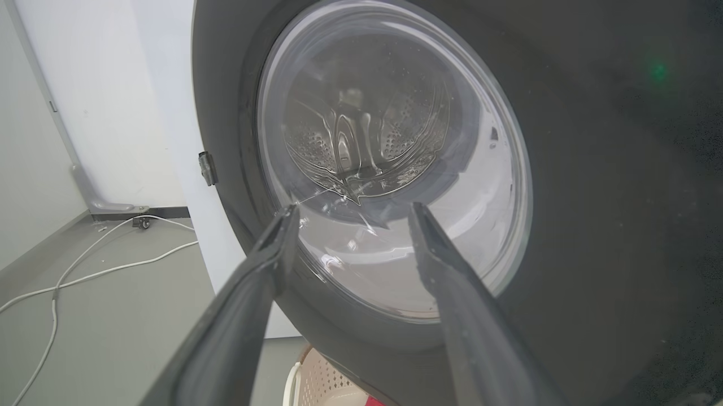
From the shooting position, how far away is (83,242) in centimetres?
97.2

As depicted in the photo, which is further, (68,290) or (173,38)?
(68,290)

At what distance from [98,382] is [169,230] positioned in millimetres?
586

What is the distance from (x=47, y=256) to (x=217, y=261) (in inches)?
35.22

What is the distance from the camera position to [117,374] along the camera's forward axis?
57.0cm

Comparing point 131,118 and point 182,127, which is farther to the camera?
point 131,118

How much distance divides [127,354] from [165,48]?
0.677 meters

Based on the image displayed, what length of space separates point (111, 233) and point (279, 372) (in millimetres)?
920

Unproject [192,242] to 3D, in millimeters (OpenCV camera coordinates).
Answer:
(-589, 169, 978)

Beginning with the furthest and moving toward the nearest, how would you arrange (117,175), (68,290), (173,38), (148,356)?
(117,175), (68,290), (148,356), (173,38)

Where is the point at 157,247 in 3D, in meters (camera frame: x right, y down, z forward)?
(-0.702, 0.184, 0.956)

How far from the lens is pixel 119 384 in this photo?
1.812 feet

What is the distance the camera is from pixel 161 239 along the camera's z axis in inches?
39.27

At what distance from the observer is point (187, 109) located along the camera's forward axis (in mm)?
370

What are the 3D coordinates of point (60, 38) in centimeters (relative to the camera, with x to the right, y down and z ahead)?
(-89.1, -47.2, 77.4)

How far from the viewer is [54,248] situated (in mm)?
922

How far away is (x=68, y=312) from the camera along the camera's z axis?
2.322 ft

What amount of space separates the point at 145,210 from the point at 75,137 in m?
0.333

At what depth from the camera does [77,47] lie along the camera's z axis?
31.20 inches

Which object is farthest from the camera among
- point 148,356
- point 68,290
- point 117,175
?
point 117,175

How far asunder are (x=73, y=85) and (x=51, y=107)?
0.122 meters

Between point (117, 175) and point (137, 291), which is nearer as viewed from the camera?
point (137, 291)

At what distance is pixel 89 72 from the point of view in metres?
0.830
